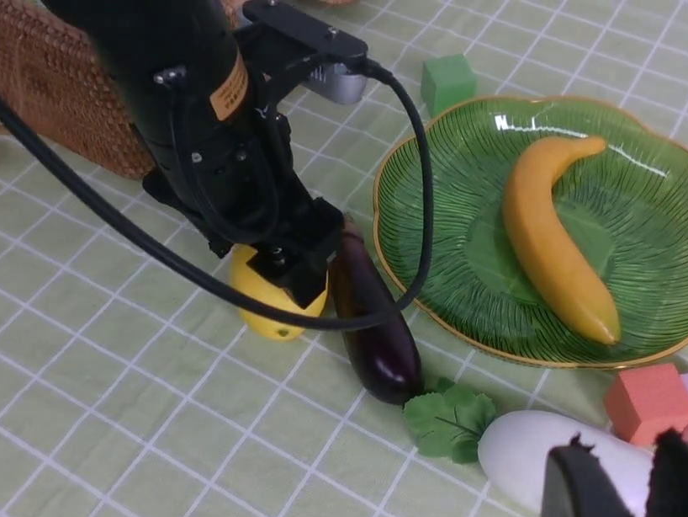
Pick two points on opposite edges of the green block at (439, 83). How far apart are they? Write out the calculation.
Real span ≈ 4.3 cm
Edge pixels: (421, 93), (470, 68)
Span in pixels = √((470 - 421)² + (93 - 68)²) = 55 px
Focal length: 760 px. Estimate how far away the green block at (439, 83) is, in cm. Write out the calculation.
Depth = focal length · real span / span in pixels = 760 · 4.3 / 55 = 59.4 cm
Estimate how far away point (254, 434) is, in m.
0.483
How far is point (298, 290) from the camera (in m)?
0.424
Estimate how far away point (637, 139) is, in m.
0.572
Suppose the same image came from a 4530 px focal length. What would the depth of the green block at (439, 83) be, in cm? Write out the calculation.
Depth = focal length · real span / span in pixels = 4530 · 4.3 / 55 = 354.2 cm
